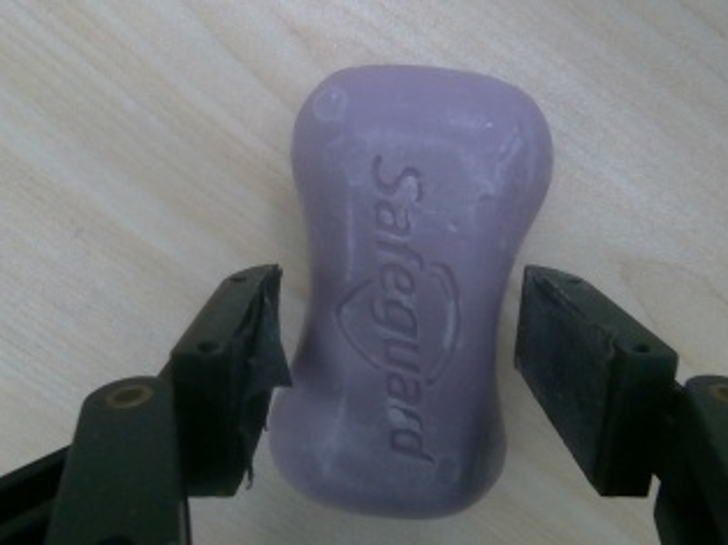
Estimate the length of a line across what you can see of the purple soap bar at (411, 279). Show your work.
True size ≈ 8.6 cm
Edge pixels: (392, 516), (429, 67)
Size in the image = √((429 - 392)² + (516 - 67)²) = 451 px
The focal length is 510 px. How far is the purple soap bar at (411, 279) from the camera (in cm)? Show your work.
Distance from the camera = focal length × true size / size in the image = 510 × 8.6 / 451 = 9.7 cm
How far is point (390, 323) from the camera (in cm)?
9.6
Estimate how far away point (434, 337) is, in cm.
9.4
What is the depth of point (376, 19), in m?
0.117
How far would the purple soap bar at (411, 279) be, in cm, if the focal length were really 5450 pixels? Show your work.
Distance from the camera = focal length × true size / size in the image = 5450 × 8.6 / 451 = 103.9 cm
